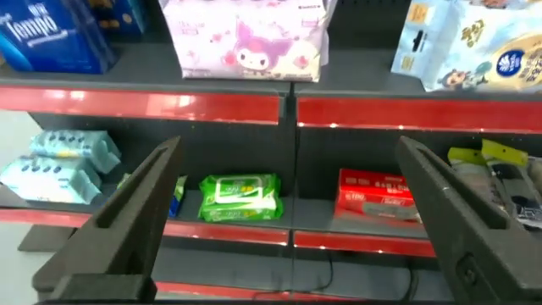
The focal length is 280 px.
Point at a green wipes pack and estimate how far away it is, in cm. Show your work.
Pixel: (241, 196)
Edges: (203, 199), (278, 196)
Apparent size = sqrt((278 - 203)^2 + (199 - 196)^2) = 75 px
Physical size ≈ 19.7 cm
Distance = focal length * physical size / apparent size = 280 * 19.7 / 75 = 73.5 cm
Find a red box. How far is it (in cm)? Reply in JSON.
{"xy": [372, 195], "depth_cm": 61.0}
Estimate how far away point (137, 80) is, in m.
0.42
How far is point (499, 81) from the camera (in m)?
0.33
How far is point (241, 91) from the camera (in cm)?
39.5
